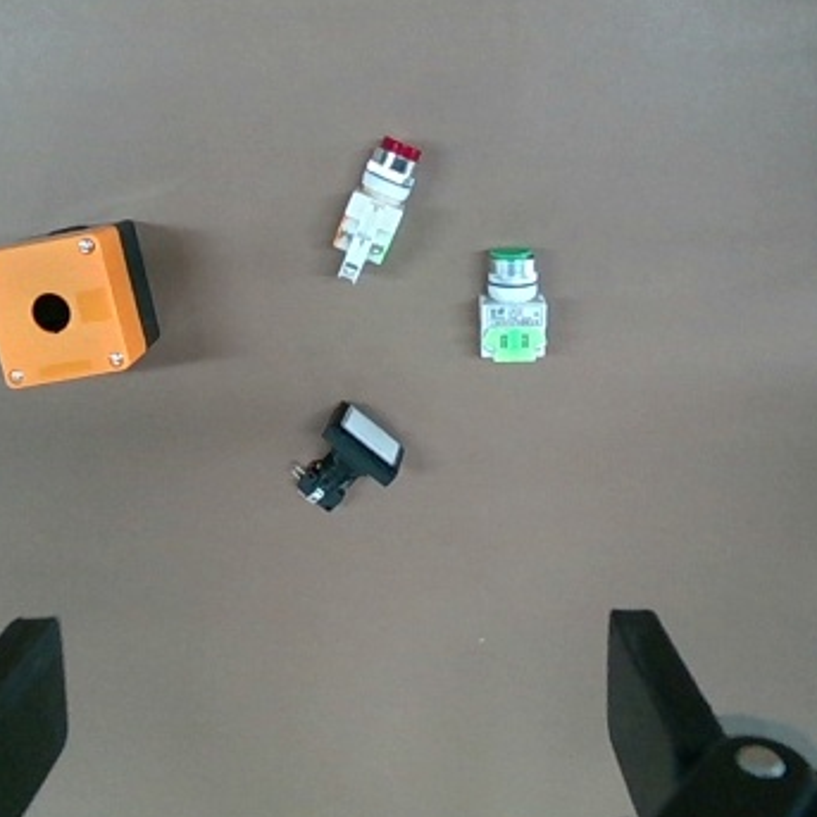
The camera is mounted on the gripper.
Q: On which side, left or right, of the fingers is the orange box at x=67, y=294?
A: left
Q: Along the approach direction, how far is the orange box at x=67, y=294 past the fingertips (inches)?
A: 13.3
